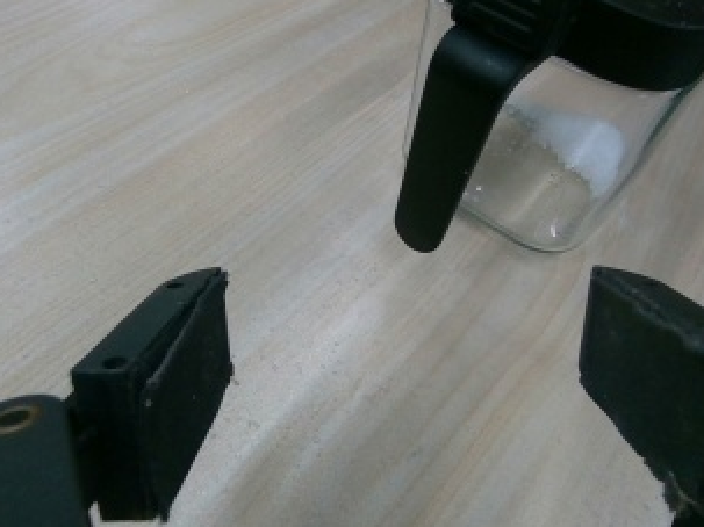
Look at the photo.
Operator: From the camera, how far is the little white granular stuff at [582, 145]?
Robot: Approximately 0.133 m
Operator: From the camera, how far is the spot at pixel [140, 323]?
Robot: Approximately 0.075 m
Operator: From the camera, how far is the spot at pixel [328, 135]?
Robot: Approximately 0.196 m
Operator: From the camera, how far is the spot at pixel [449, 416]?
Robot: Approximately 0.136 m
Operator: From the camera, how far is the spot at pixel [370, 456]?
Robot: Approximately 0.129 m
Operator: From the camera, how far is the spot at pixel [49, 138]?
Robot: Approximately 0.186 m
